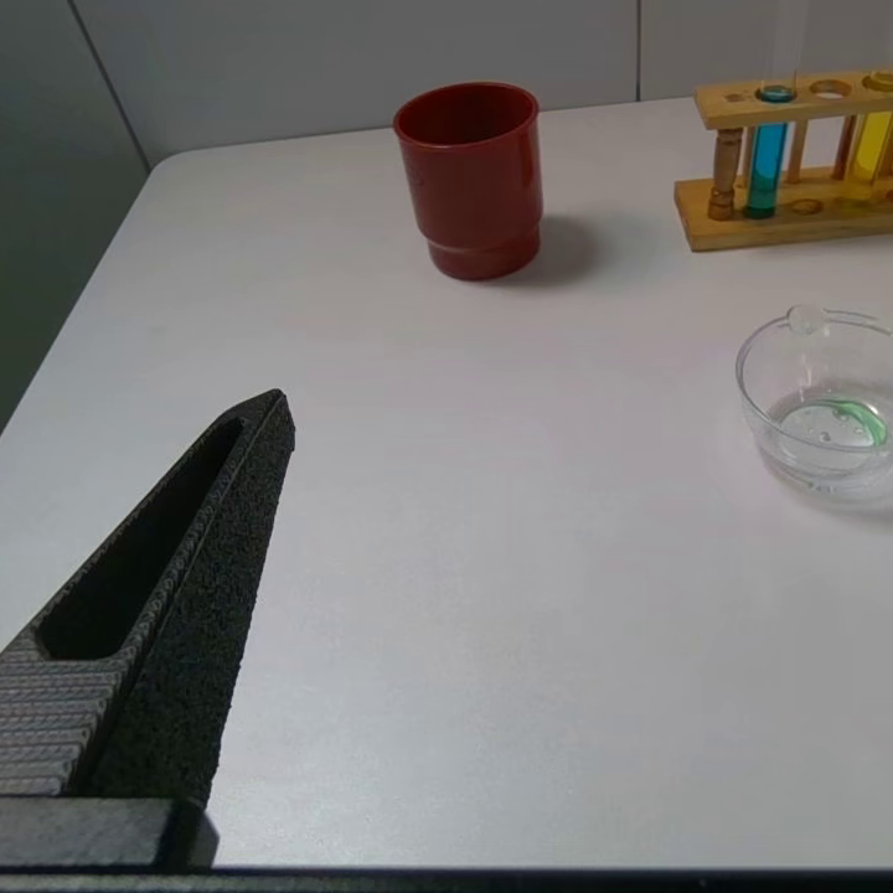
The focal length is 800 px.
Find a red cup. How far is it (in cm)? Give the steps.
Pixel: (474, 221)
Edges: (464, 83), (472, 279)
Size in the image = √((472 − 464)² + (279 − 83)²) = 196 px
True size ≈ 11.6 cm
Depth = focal length × true size / size in the image = 800 × 11.6 / 196 = 47.3 cm
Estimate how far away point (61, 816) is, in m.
0.06
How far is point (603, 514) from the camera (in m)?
0.36
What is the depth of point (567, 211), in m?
0.53
